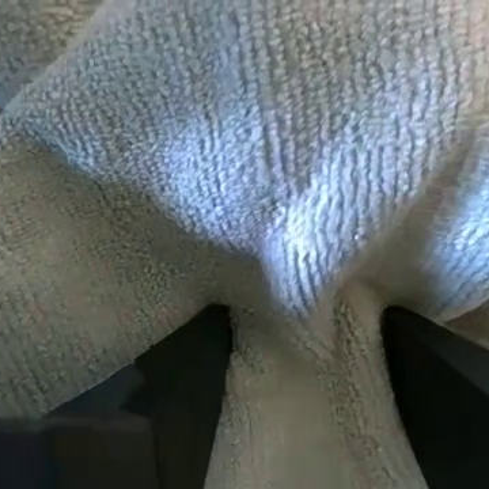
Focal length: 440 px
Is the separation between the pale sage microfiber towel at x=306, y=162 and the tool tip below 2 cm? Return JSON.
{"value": false}
